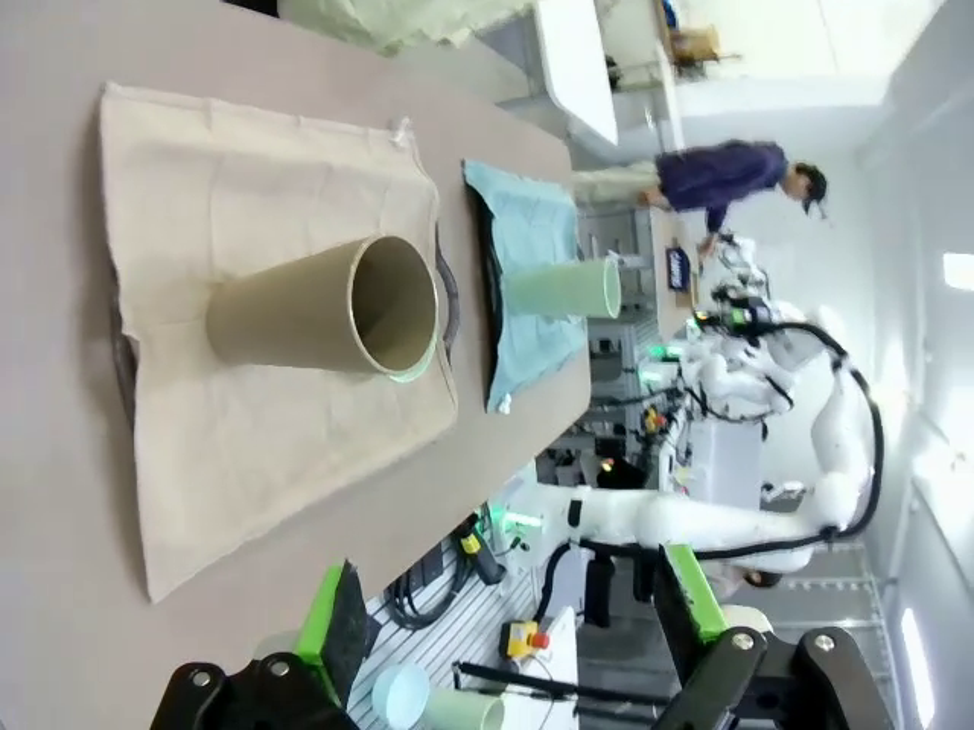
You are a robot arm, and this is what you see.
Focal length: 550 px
(1) the tan cup how wide
Use centimetres.
Solution: 7.2 cm.
